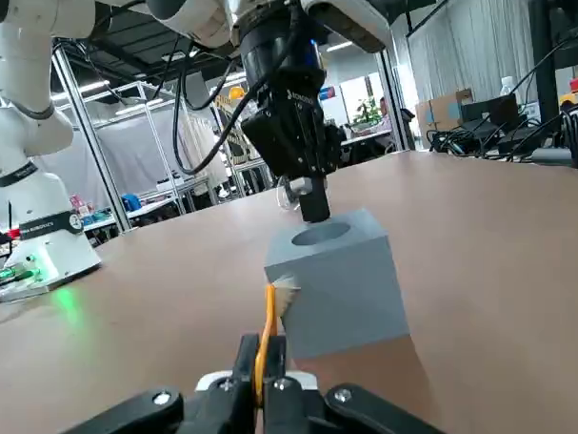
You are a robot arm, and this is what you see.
depth of the point at (x=83, y=111)
In cm, please.
144.2 cm.
In terms of distance from the camera, does the point at (x=530, y=19) exceed the orange-handled brush seen at (x=269, y=321)?
Yes.
How much depth separates the point at (x=488, y=280) from the point at (x=474, y=171)? In cm, please.
42.3 cm.
how far apart the orange-handled brush seen at (x=269, y=321) and the point at (x=530, y=19)
In cm, please.
114.0 cm.
Quick one: the point at (x=179, y=279) nearer the lens than the point at (x=147, y=334)?
No.
Estimate how far from the lens the point at (x=243, y=292) is. In cm, please.
45.2 cm.
